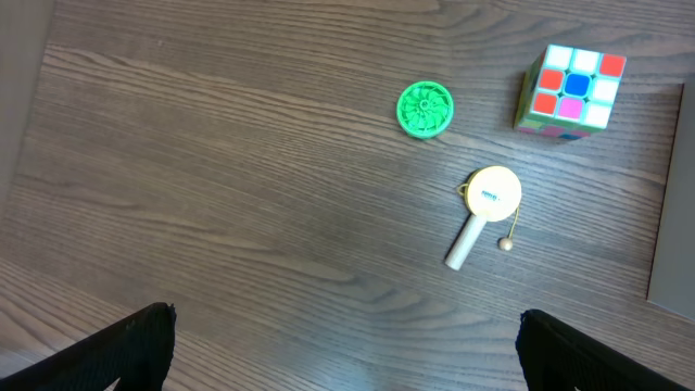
> If I tell someone standing where the camera is to look left of the green disc @ (426,102) to find the colour cube @ (572,75), is that correct advice?
No
> After rotating this photo by 360 degrees, is the green disc @ (426,102) to the left or right of the colour cube @ (572,75)?
Left
